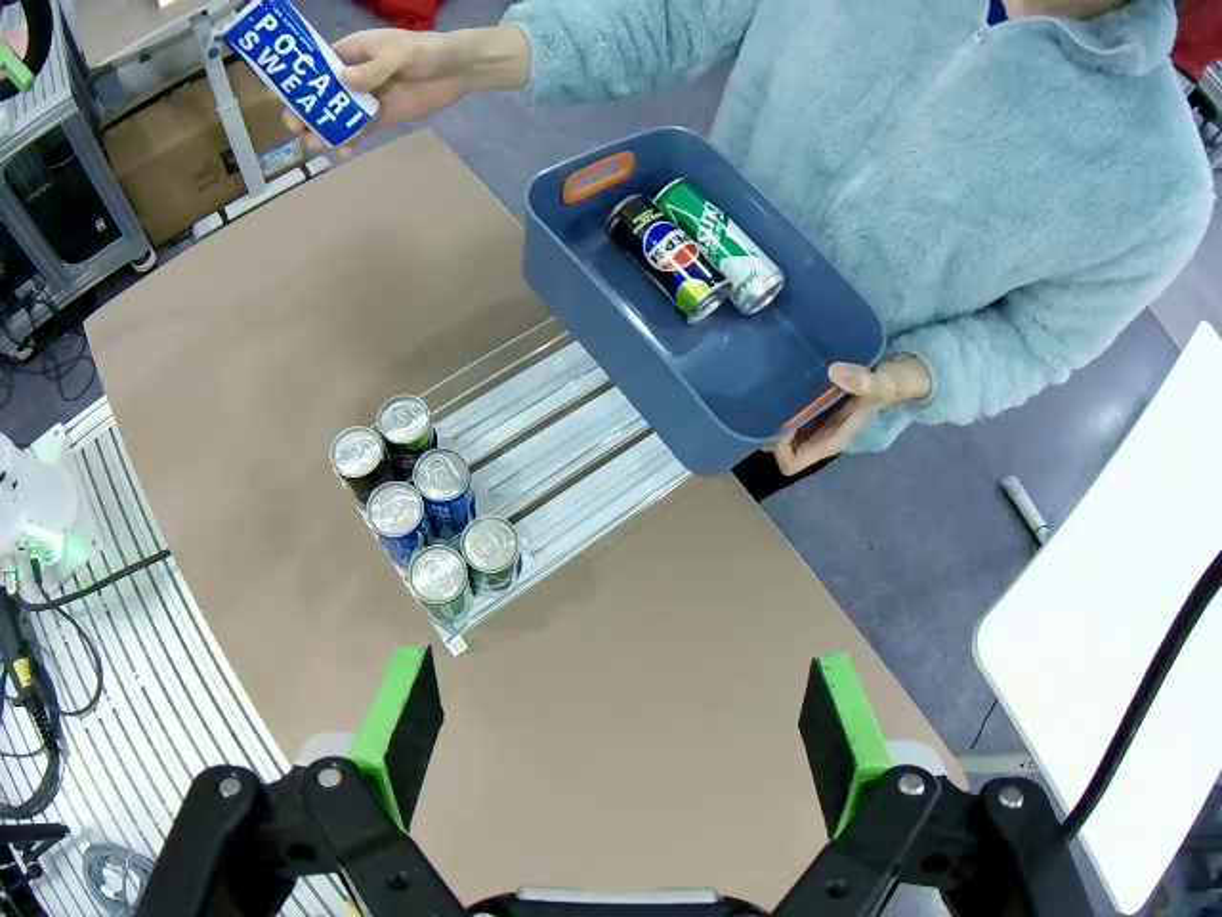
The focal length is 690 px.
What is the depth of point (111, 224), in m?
1.511
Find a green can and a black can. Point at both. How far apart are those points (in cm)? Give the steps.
Green can: pixel (757, 281), depth: about 56.1 cm
Black can: pixel (655, 243), depth: about 56.5 cm
Gap across the image: about 9.2 cm
Depth gap = 56.5 - 56.1 = 0.4 cm
Distance = sqrt(gap across the image^2 + depth gap^2) = sqrt(9.2^2 + 0.4^2) = 9.2 cm
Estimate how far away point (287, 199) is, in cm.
85.8
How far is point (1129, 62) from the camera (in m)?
0.320
